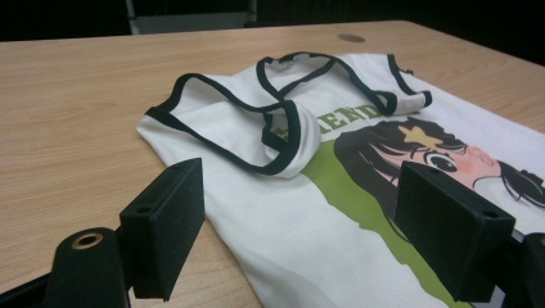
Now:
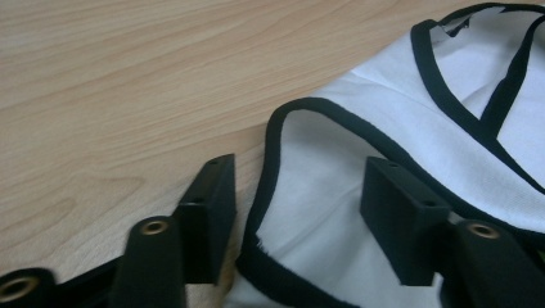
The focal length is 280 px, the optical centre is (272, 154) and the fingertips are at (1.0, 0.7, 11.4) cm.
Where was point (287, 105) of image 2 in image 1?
[185, 75]
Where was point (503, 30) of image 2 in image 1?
[312, 65]
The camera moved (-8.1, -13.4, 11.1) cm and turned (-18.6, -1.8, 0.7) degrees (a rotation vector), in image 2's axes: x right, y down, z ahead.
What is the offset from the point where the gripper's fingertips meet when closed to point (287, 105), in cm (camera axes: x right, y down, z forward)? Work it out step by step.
Same point in image 1: (185, 75)
Lens distortion: small
Without the rotation = (185, 75) rotated by (18.6, 1.8, -0.7) degrees = (180, -35)
Shift in y = -35 - 105 = -140 px
Pixels from centre = -35 - 154 = -189 px
Depth = (focal length * move down - pixels from centre * move ahead) / shift = (280 * (-13.4) - (-189) * 11.1) / (-140) = (-3752 - (-2097.9)) / (-140) = -1654.1 / (-140) = 11.8 cm
Right of the camera = (x - centre x) * depth / focal length = (287 - 272) * 11.8 / 280 = 0.6 cm
Down from the camera = (y - centre y) * depth / focal length = (105 - 154) * 11.8 / 280 = -2.1 cm
Offset = (right, down, depth) - fingertips = (0.6, -2.1, 11.8) - (1.0, 0.7, 11.4) = (-0.4, -2.8, 0.4) cm
If I closed now, would that point be between the fingertips? no
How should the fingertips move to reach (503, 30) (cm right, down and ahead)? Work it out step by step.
Same point in image 1: (312, 65)
Lens distortion: small
Without the rotation = (312, 65) rotated by (18.6, 1.8, -0.7) degrees = (327, -53)
Shift in x = 327 - 503 = -176 px
Pixels from centre = 327 - 272 = 55 px
Depth = (focal length * move right - pixels from centre * move ahead) / shift = (280 * (-8.1) - 55 * 11.1) / (-176) = (-2268 - 610.5) / (-176) = -2878.5 / (-176) = 16.4 cm
Right of the camera ≈ 13.6 cm
Down from the camera ≈ -7.4 cm
Offset = (right, down, depth) - fingertips = (13.6, -7.4, 16.4) - (1.0, 0.7, 11.4) = (12.6, -8.1, 5.0) cm
If I closed now, would that point be between the fingertips? no
